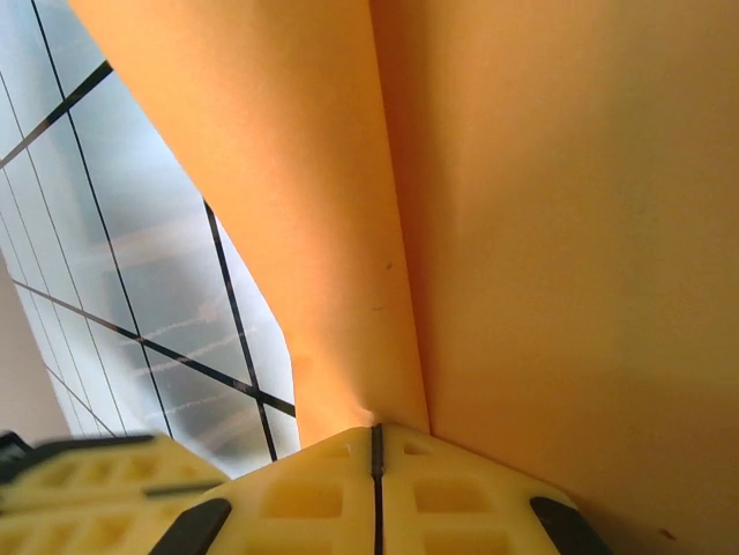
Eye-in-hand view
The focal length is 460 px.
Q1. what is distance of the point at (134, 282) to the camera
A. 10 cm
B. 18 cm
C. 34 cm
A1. B

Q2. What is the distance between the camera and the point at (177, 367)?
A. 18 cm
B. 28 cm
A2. A

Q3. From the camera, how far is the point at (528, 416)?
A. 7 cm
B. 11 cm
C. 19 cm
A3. A

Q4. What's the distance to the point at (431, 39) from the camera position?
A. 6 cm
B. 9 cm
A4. A

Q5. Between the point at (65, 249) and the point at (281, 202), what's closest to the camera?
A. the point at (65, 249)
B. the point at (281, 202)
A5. B

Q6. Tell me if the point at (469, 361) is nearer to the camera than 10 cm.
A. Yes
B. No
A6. A

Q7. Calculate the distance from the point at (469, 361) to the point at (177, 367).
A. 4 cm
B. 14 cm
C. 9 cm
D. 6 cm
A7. B

